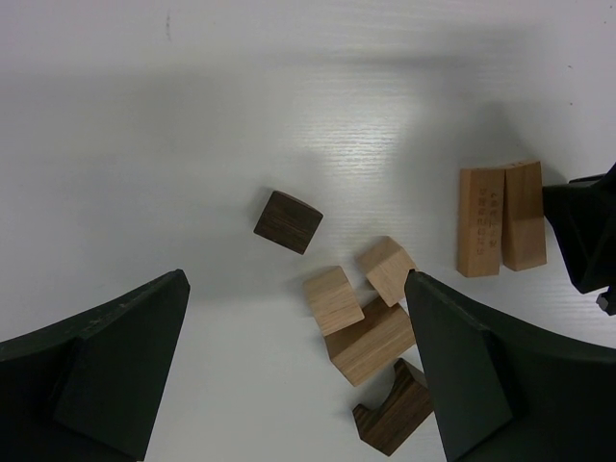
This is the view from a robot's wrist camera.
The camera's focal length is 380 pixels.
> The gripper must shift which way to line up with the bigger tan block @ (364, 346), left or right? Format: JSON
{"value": "right"}
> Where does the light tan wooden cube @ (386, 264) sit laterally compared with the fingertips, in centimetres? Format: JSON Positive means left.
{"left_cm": -5.4}
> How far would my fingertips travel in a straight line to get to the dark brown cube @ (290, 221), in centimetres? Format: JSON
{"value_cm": 9.1}
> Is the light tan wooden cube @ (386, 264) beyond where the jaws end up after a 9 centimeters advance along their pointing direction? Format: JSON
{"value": false}
